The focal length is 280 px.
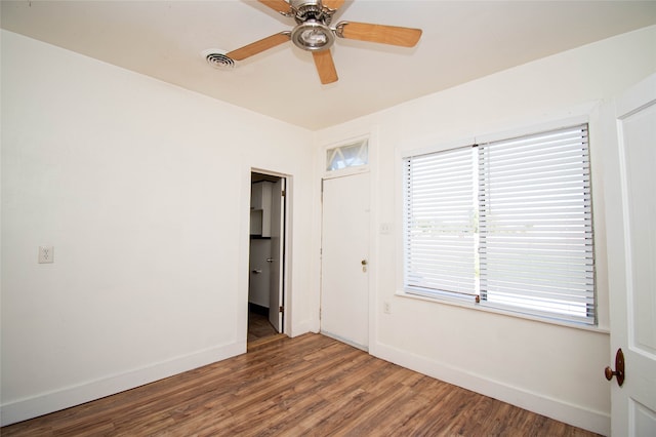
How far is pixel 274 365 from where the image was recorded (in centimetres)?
291

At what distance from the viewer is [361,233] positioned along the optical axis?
137 inches

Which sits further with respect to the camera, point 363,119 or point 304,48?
point 363,119

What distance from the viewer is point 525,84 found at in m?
2.37

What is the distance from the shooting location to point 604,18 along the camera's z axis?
1.85 m

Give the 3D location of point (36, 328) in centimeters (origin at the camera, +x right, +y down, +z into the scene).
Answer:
(-215, 81, 209)

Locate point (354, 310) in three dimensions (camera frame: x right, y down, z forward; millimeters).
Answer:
(322, 1129, 3488)

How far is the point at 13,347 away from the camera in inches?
79.1

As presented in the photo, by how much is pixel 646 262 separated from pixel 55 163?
12.0 feet

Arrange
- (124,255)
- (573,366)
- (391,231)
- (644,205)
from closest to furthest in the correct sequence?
(644,205) < (573,366) < (124,255) < (391,231)

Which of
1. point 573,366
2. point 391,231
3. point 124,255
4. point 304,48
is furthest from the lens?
point 391,231

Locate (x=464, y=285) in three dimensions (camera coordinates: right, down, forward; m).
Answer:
(1.26, 0.62, 2.62)

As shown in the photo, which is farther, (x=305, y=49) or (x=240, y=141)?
(x=240, y=141)

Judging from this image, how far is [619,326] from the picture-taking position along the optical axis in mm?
1299

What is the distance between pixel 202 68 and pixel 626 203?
9.87 ft

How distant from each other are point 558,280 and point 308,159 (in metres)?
3.05

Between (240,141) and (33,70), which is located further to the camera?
(240,141)

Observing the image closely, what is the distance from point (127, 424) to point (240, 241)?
1760 millimetres

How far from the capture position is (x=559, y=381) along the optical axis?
210cm

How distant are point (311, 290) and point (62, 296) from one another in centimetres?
255

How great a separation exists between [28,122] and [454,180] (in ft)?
11.6

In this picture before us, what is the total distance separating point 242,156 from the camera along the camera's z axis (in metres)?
3.30

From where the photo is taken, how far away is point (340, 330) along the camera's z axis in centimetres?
362
